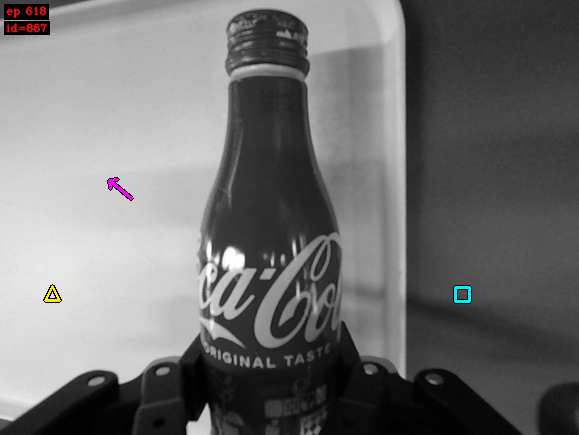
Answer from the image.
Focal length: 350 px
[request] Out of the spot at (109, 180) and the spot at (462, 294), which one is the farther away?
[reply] the spot at (109, 180)
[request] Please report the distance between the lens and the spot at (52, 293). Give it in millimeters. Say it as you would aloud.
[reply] two hundred forty-five millimetres
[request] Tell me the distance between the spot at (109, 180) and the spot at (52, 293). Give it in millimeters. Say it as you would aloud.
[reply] one hundred one millimetres
